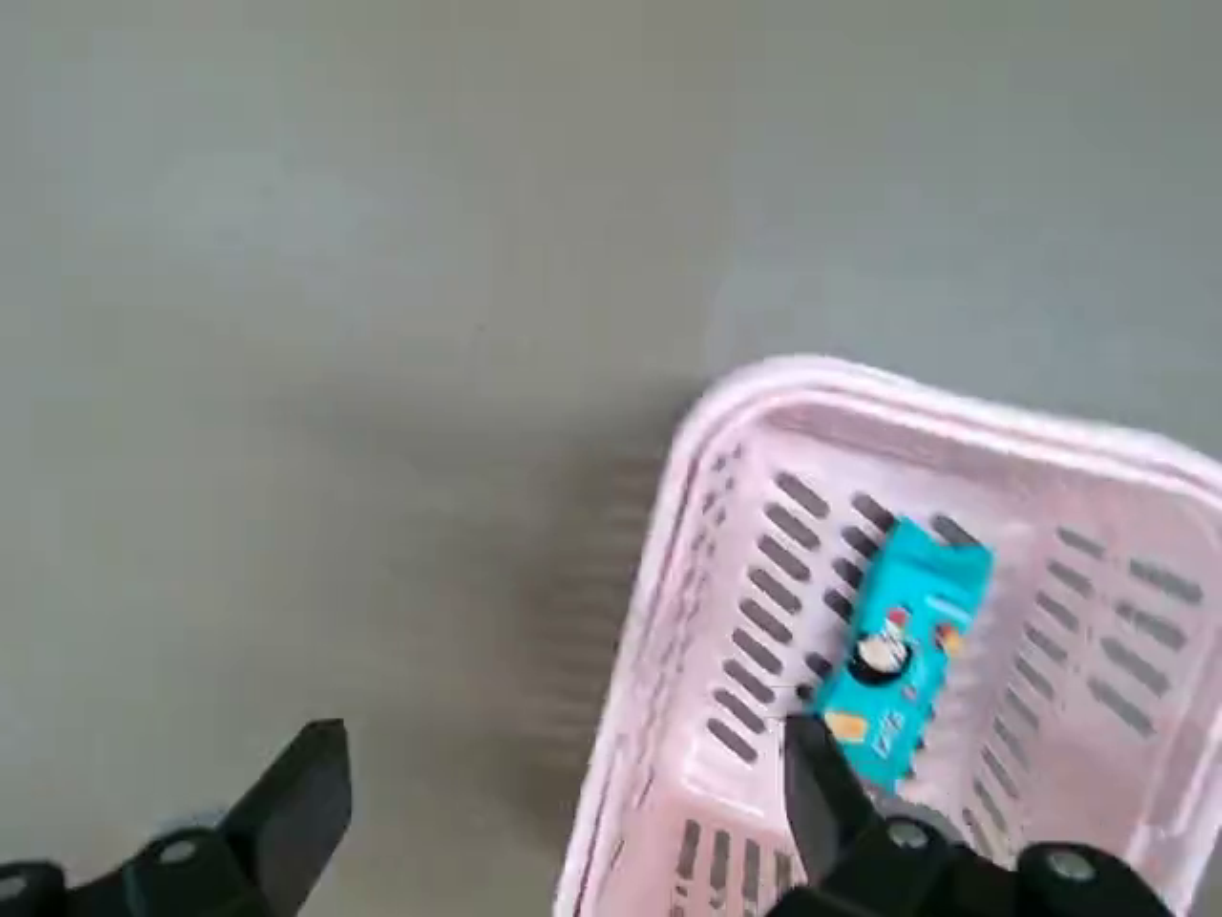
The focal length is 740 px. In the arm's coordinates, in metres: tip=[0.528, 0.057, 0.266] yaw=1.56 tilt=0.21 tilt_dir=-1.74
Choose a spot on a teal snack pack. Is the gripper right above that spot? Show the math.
Teal snack pack: at (923, 591)
Spot straight below the gripper: (655, 591)
Offset right in the image ~ 0.112 m
Offset up in the image ~ -0.026 m
Image right, in the arm's axes = (cos(yaw), sin(yaw)) = (cos(1.56), sin(1.56)) = (0.011, 1.000)
Image up, in the arm's axes = (-sin(yaw), cos(yaw)) = (-1.000, 0.011)
Move = offset right * image right + offset up * image up = 0.112 * (0.011, 1.000) + (-0.026) * (-1.000, 0.011) = (0.027, 0.112) m
Target = tip + move = (0.528, 0.057) + (0.027, 0.112) = (0.555, 0.169) m
Distance to move = sqrt(0.027**2 + 0.112**2) = 0.115 m
Lined up (within 0.02 m)? 0.115 >= 0.02, so no
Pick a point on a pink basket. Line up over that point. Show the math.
Pink basket: at (1075, 730)
Spot straight below the gripper: (655, 591)
Offset right in the image ~ 0.162 m
Offset up in the image ~ -0.067 m
Image right, in the arm's axes = (cos(yaw), sin(yaw)) = (cos(1.56), sin(1.56)) = (0.011, 1.000)
Image up, in the arm's axes = (-sin(yaw), cos(yaw)) = (-1.000, 0.011)
Move = offset right * image right + offset up * image up = 0.162 * (0.011, 1.000) + (-0.067) * (-1.000, 0.011) = (0.069, 0.161) m
Target = tip + move = (0.528, 0.057) + (0.069, 0.161) = (0.597, 0.218) m
Distance to move = sqrt(0.069**2 + 0.161**2) = 0.175 m
Lined up before moving (within 0.02 m)? 0.175 >= 0.02, so no
